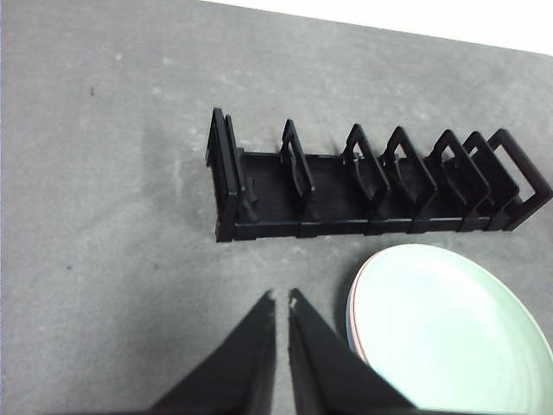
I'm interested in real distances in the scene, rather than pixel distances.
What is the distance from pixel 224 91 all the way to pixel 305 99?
12.2 cm

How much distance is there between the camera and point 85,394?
0.952 ft

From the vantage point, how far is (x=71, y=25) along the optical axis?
21.95 inches

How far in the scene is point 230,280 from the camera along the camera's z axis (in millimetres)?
376

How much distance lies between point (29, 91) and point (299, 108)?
33.9 cm

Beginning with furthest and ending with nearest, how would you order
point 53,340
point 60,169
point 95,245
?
1. point 60,169
2. point 95,245
3. point 53,340

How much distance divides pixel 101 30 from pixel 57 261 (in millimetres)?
380

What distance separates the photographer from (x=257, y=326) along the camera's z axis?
0.316ft

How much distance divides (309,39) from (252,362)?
71.1 cm

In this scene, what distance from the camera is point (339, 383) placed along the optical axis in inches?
2.89

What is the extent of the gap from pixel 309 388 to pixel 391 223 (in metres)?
0.385

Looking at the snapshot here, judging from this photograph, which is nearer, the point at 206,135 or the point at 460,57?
the point at 206,135

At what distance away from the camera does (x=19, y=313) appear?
31.2 cm

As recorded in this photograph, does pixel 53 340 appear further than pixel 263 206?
No

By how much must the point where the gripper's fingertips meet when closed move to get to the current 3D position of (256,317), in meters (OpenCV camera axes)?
(-0.008, -0.001, -0.022)

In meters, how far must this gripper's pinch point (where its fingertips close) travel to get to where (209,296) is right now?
0.253

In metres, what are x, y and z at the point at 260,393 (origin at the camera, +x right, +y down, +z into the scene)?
(-0.005, 0.042, 0.089)

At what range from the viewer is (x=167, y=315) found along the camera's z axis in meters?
0.341

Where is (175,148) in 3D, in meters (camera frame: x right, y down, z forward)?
(-0.126, -0.071, 0.463)

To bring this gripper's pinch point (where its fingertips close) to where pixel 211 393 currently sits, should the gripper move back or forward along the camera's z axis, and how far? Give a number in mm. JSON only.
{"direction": "back", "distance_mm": 52}

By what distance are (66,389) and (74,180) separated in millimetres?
204

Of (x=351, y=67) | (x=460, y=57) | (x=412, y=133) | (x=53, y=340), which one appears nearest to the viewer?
(x=53, y=340)

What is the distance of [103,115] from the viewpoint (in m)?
0.466

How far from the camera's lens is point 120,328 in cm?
32.5

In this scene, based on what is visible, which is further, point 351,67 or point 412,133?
point 351,67

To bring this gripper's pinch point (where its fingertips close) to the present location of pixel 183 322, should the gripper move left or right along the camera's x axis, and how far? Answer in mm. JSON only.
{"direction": "left", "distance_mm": 87}

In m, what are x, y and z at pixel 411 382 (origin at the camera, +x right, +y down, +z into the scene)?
(0.116, 0.158, 0.356)
